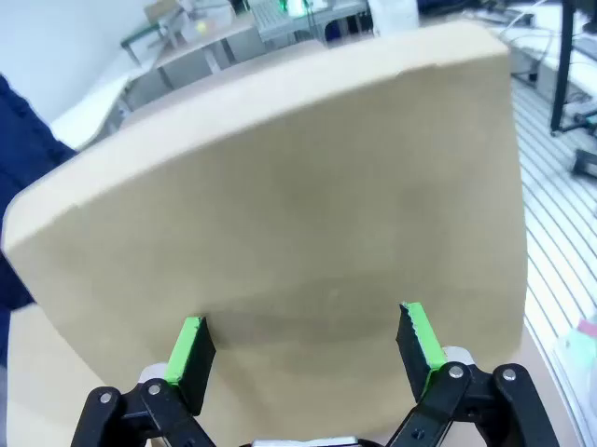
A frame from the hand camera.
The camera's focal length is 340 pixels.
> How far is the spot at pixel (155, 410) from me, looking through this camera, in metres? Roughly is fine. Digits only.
0.08
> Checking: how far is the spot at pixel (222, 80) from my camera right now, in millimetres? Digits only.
783
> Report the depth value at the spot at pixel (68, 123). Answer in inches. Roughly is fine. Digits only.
42
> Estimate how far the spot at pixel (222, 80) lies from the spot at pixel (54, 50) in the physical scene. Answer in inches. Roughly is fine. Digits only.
89
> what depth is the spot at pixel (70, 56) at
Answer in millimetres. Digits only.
2044
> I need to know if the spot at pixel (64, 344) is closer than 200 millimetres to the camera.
No
